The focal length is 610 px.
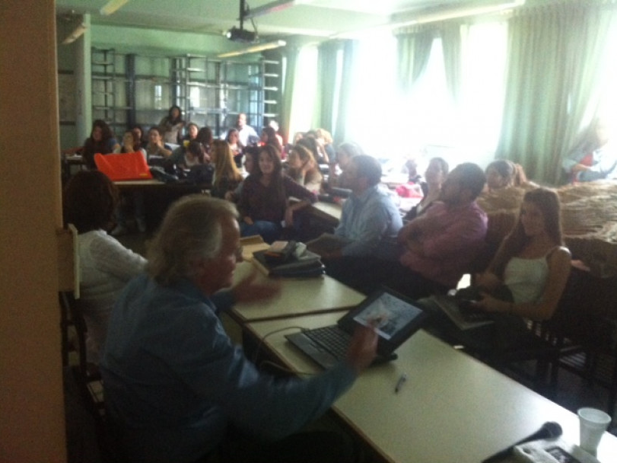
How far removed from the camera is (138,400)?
5.25 feet

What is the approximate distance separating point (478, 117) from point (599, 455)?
6.98 meters

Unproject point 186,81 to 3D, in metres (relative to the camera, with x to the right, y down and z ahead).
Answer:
(-2.52, -3.11, 12.58)

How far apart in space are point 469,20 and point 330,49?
12.3ft

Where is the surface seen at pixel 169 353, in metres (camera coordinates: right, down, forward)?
(-0.34, 0.30, 1.49)

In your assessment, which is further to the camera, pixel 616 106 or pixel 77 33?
pixel 77 33

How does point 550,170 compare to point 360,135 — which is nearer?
point 550,170

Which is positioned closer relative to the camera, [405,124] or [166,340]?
[166,340]

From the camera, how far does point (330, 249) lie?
13.3ft

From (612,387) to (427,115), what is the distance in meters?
6.61

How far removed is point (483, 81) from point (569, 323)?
5.43 metres

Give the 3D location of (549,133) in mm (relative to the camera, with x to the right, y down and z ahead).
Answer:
(2708, -1097, 6820)

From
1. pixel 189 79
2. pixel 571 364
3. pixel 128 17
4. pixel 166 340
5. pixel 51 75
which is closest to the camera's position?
pixel 51 75

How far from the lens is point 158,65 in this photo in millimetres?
12695

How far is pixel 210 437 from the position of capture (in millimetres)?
1704

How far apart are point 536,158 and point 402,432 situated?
6110 millimetres

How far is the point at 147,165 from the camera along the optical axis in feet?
25.0

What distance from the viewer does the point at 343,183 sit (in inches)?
181

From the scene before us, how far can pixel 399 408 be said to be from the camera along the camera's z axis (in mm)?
1715

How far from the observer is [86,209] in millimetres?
2619

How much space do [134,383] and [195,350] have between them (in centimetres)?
23

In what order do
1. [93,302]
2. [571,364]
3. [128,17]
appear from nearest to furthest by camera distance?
1. [93,302]
2. [571,364]
3. [128,17]

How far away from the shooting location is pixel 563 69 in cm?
665
